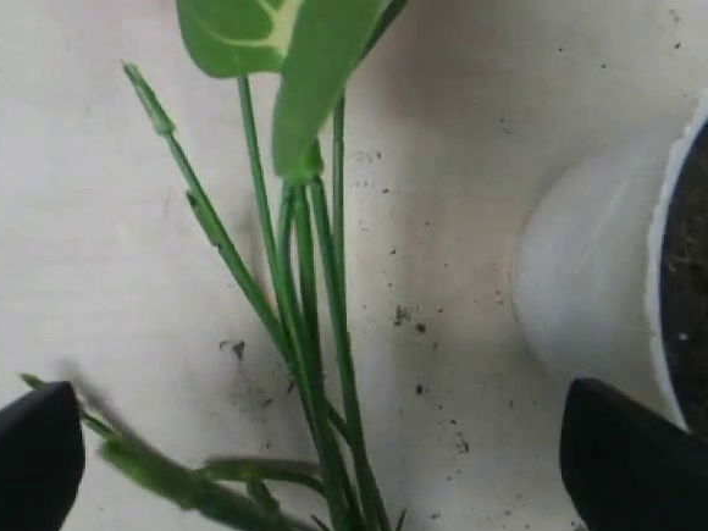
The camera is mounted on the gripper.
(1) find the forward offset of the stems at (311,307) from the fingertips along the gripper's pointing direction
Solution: 2.4 in ahead.
